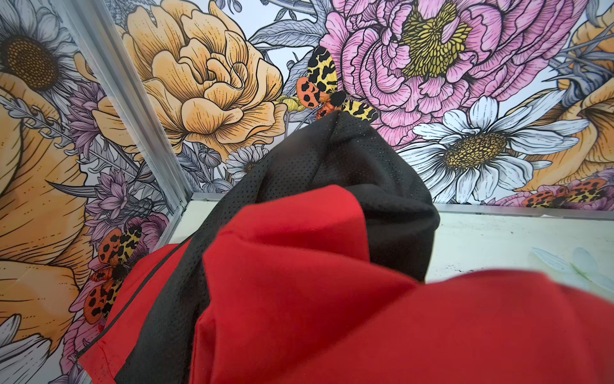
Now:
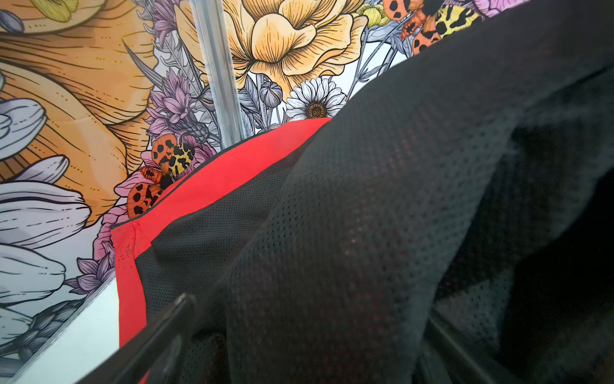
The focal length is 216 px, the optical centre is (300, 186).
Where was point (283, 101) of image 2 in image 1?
[222, 162]
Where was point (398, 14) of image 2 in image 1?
[311, 104]
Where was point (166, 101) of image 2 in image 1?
[103, 204]
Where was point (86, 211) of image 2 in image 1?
[47, 343]
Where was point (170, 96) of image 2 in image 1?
[106, 197]
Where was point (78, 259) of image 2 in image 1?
[49, 382]
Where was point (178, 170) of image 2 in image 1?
[128, 253]
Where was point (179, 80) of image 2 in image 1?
[112, 177]
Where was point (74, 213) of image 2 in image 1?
[36, 352]
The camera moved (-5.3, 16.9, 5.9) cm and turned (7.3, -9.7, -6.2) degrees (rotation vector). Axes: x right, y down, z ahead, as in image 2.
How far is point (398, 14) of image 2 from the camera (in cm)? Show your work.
In image 1: (311, 104)
Lens distortion: small, but non-square pixels can throw off triangulation
Estimated depth ≈ 33.9 cm
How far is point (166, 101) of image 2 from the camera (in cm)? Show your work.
In image 1: (103, 204)
Lens distortion: small, but non-square pixels can throw off triangulation
Estimated depth ≈ 33.9 cm
